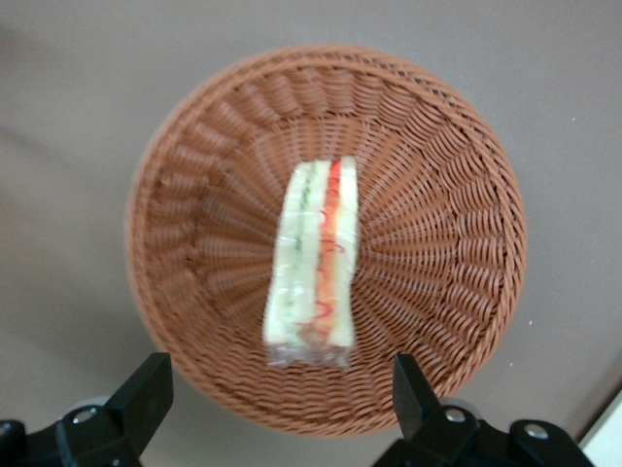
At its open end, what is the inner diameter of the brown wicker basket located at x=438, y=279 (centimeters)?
26.9
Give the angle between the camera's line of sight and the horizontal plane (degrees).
78
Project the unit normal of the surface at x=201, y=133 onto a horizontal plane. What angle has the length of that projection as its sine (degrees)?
52
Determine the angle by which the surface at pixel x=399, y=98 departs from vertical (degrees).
33
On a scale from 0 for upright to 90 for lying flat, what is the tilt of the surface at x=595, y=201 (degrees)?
90
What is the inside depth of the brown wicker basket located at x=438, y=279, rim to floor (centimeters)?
5.1
